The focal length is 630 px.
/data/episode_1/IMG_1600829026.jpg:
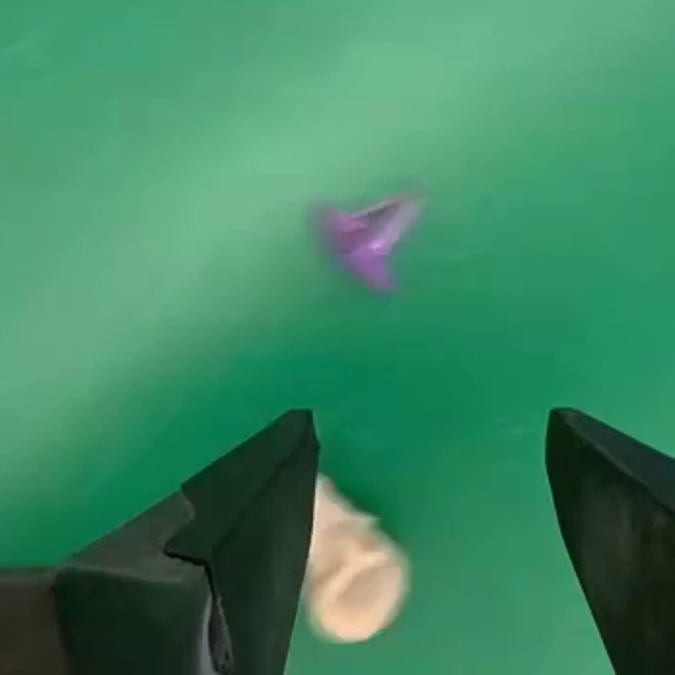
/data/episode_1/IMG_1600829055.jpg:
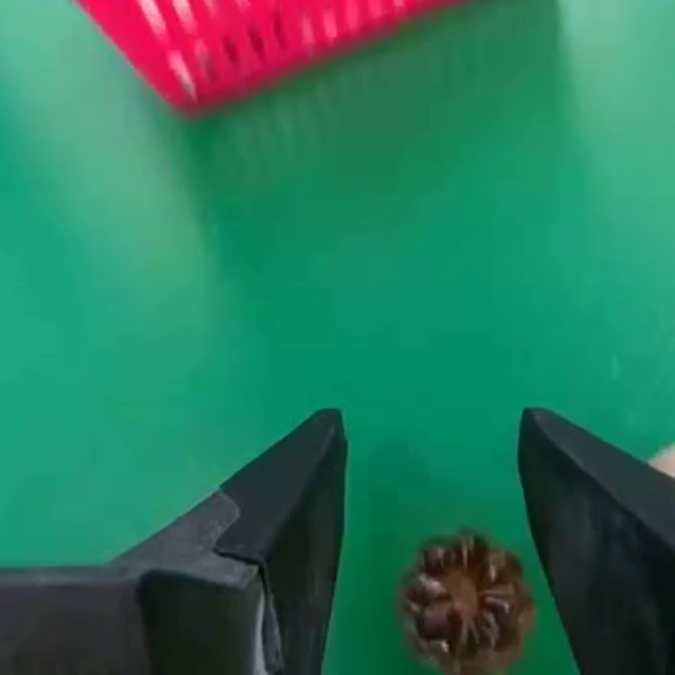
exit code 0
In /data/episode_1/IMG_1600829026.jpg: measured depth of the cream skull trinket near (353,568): 10.5 centimeters
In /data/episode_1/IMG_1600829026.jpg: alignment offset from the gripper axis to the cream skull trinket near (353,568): 1.3 centimeters left, 1.8 centimeters down
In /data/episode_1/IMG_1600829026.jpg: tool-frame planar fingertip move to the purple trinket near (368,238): 1.1 centimeters left, 3.4 centimeters up
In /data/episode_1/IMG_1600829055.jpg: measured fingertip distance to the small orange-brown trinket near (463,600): 2.8 centimeters
